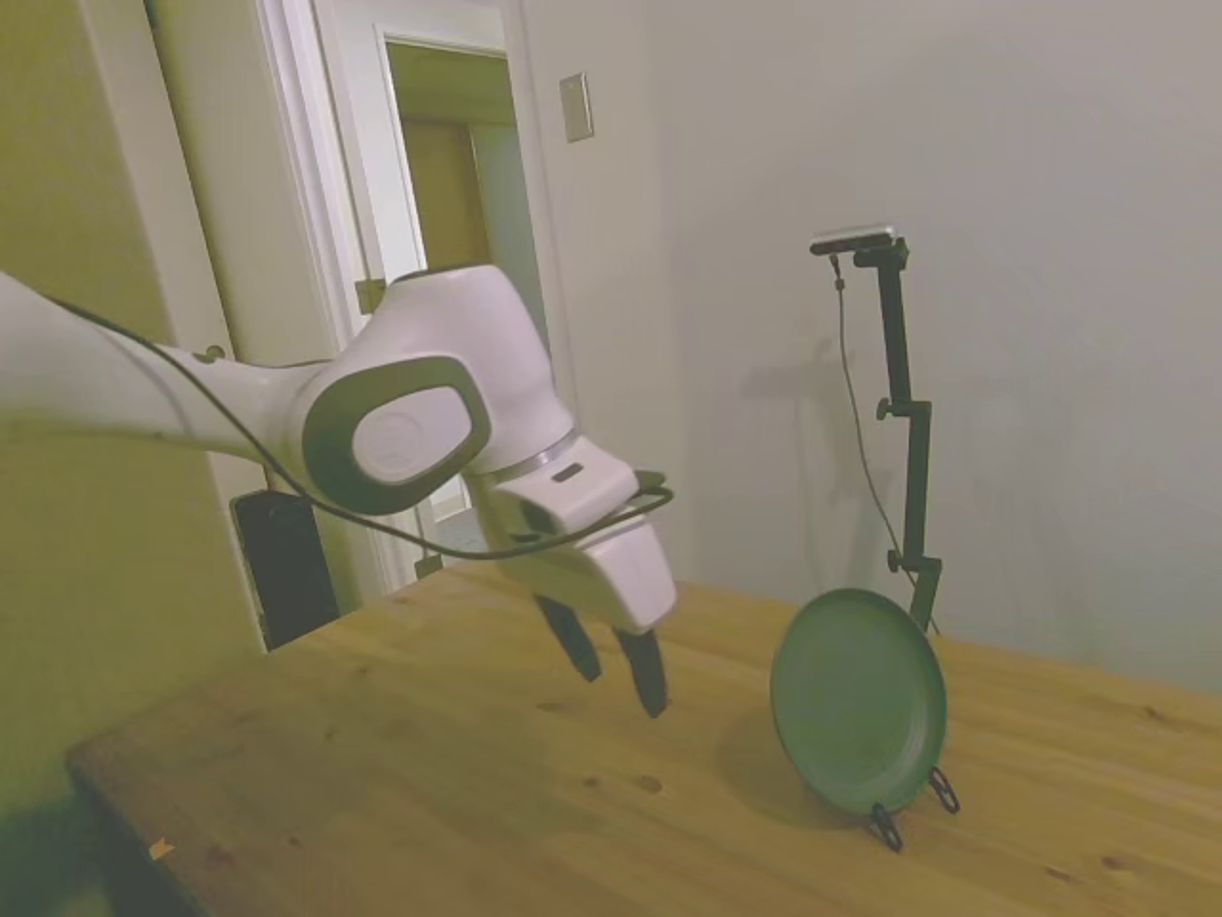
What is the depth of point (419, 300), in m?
0.463
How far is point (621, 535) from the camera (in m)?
0.483
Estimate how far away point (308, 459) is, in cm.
43.7
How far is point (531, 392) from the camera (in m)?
0.496
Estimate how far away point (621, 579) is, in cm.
47.9
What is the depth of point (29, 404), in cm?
37.3
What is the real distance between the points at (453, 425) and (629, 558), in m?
0.139
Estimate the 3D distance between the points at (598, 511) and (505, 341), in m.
0.124
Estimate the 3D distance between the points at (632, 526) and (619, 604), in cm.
5.2
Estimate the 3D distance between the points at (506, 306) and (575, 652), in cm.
29.9
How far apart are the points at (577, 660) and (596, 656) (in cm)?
1.9
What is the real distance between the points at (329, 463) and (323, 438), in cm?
1.4
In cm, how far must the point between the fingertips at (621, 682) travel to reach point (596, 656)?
4.2
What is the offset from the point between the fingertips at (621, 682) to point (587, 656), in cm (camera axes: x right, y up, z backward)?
-2.9, 1.4, -2.8
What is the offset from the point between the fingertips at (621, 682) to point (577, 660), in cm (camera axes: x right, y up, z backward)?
-3.6, 1.2, -2.3
